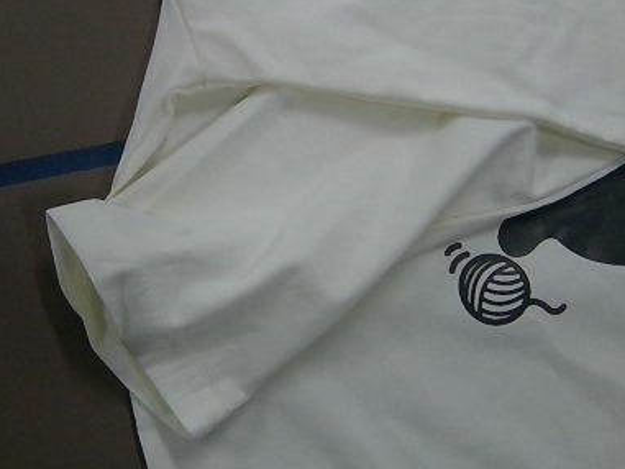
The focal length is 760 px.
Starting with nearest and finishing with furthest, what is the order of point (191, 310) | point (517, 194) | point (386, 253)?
point (191, 310) < point (386, 253) < point (517, 194)

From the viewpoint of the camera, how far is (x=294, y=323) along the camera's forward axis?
310mm

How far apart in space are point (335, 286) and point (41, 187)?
0.133 metres

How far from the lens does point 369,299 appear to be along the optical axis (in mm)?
330

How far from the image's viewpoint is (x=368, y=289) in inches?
12.35

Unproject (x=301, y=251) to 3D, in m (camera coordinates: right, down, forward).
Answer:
(-0.005, 0.007, 0.311)

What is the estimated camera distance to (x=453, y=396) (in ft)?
1.078

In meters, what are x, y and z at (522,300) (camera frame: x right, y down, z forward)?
(0.090, 0.028, 0.338)

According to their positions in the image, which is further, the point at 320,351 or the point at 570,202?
the point at 570,202

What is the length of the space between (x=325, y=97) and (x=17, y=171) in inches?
5.47

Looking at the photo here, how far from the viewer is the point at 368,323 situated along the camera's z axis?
329 mm

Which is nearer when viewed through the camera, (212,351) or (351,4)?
(212,351)

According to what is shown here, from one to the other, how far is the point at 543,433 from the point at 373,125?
0.148 metres

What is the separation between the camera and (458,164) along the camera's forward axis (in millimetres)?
335

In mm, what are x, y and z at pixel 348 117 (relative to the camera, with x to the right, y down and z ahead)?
(16, -52, 339)

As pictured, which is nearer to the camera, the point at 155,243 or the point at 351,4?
the point at 155,243

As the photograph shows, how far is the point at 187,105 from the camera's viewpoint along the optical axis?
0.335m

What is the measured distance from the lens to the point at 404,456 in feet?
1.058

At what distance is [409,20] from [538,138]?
7.9 centimetres

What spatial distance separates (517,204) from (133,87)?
0.178m

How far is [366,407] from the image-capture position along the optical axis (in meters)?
0.324

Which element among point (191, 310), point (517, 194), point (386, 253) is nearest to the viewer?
point (191, 310)

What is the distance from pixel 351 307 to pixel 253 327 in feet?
0.133
